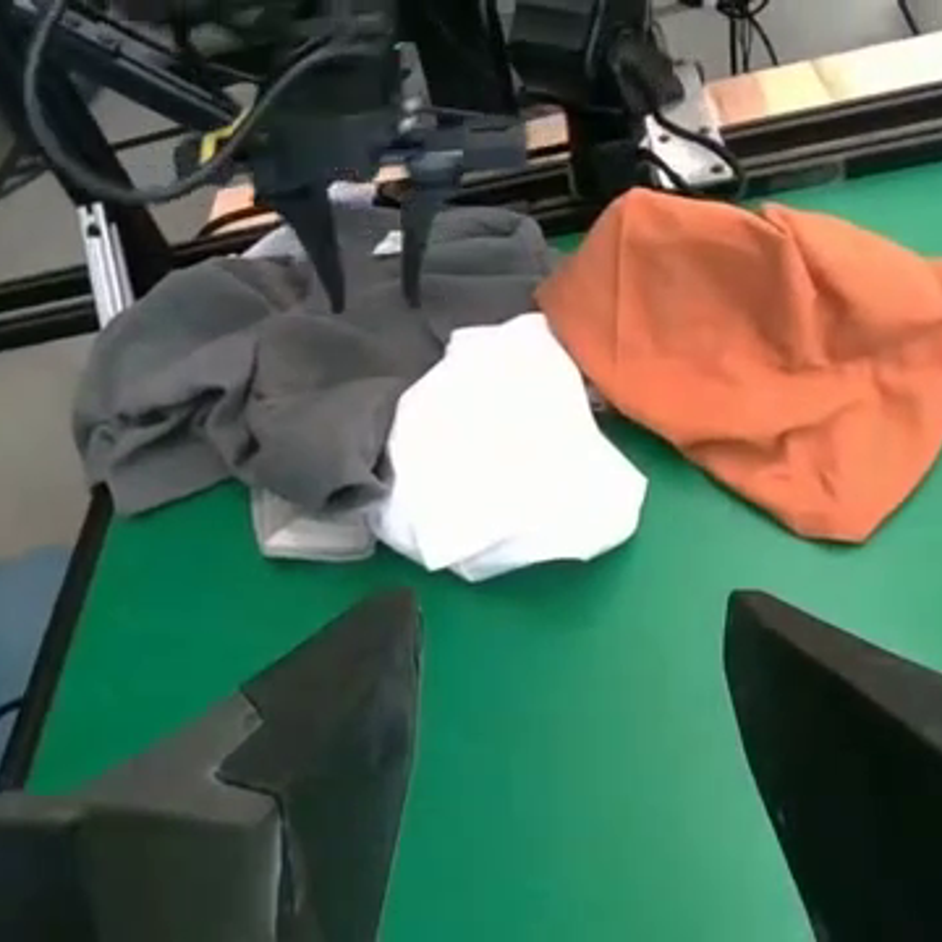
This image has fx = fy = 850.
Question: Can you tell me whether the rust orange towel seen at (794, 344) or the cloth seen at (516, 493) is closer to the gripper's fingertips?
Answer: cloth

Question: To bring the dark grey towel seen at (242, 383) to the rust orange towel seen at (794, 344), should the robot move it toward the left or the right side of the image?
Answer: right

